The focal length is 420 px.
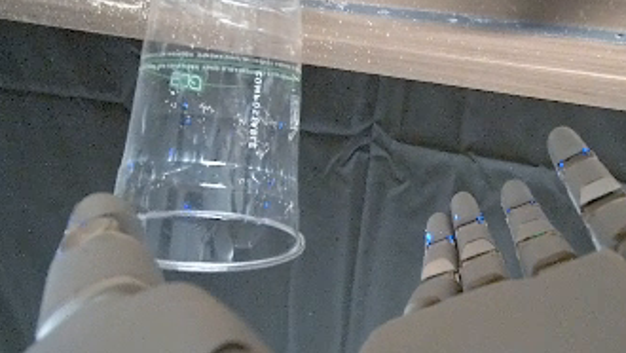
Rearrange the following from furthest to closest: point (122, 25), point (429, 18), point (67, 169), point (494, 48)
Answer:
1. point (67, 169)
2. point (122, 25)
3. point (494, 48)
4. point (429, 18)

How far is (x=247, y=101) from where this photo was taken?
19.5 cm

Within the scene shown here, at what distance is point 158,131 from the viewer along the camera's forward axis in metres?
0.196

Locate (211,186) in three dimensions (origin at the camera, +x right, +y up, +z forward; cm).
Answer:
(-3.9, -0.4, 19.1)

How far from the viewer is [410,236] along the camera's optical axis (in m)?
0.489

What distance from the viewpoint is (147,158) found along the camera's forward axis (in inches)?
7.72

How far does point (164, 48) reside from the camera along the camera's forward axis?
0.646 ft

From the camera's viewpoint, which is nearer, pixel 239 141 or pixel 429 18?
pixel 239 141

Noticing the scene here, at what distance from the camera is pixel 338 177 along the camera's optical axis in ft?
1.759

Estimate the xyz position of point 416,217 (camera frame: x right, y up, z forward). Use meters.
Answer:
(0.123, -0.044, 0.484)

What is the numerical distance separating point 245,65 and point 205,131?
31mm

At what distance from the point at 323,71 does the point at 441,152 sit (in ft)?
0.597

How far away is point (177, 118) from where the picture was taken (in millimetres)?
194

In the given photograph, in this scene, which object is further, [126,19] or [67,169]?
[67,169]

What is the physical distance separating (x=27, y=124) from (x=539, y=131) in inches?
32.61

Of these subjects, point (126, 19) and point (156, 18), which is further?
point (126, 19)

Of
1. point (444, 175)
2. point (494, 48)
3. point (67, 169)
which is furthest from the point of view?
point (67, 169)

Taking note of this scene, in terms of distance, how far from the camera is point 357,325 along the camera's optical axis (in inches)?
20.83

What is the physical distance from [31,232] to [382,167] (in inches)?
25.92

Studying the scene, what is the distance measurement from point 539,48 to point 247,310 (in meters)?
0.507

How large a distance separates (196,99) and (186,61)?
0.015 m

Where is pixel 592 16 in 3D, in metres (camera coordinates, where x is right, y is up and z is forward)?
(0.116, 0.062, 0.154)

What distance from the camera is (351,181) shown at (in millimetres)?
526
